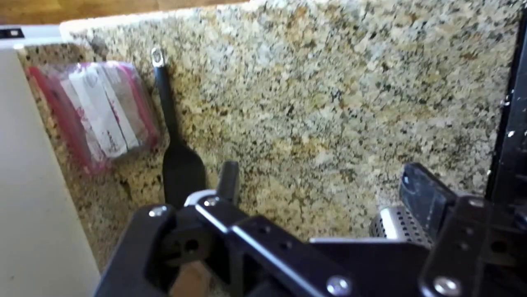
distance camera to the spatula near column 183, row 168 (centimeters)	63.1
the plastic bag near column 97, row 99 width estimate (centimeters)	15.9
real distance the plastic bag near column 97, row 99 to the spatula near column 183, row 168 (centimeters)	20.4
